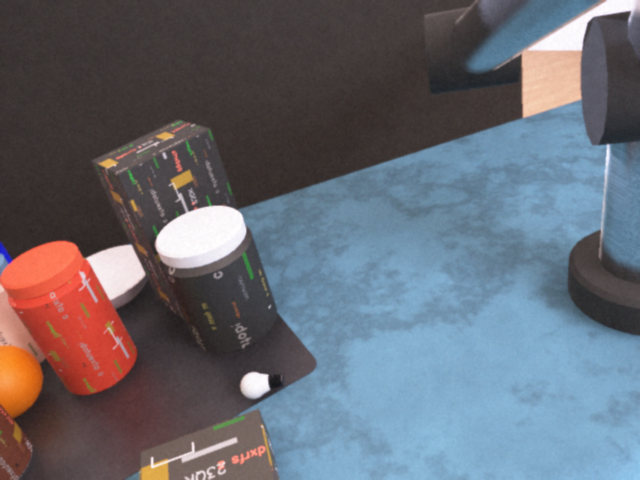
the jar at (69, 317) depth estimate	45.4 centimetres.
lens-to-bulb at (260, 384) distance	44.7 centimetres.
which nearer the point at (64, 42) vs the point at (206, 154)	The point at (206, 154).
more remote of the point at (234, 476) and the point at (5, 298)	The point at (5, 298).
